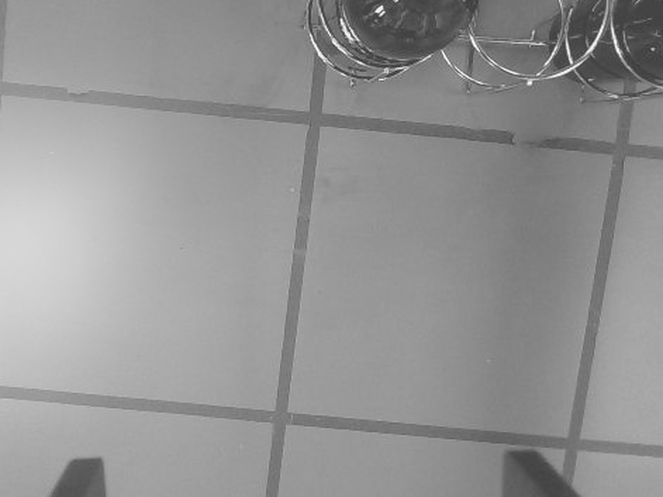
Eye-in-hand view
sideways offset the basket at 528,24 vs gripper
right by 0.197 m

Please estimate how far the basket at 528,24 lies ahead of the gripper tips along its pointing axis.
roughly 0.348 m

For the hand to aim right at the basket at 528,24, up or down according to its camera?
up

